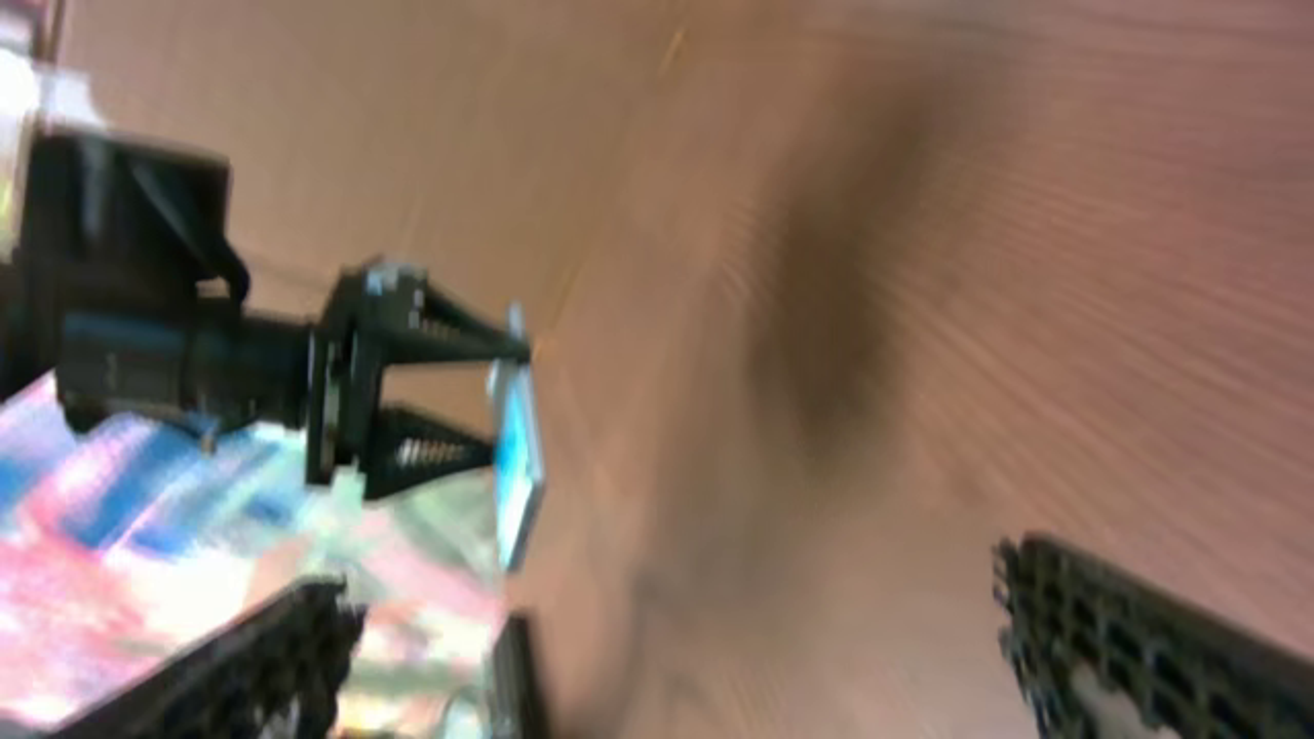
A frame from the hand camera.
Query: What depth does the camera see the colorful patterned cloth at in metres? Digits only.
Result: 0.913
